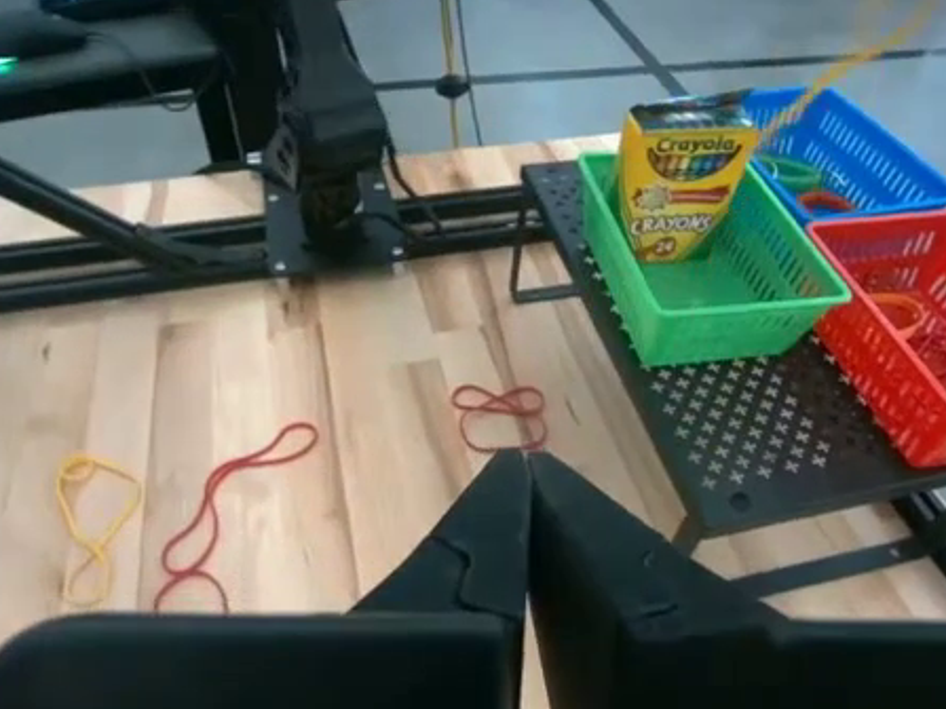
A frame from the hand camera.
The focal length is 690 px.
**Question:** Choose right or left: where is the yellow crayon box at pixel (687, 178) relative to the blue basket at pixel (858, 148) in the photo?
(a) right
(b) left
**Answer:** (b)

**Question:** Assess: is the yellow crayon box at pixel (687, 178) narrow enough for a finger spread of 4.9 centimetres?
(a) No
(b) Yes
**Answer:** (a)

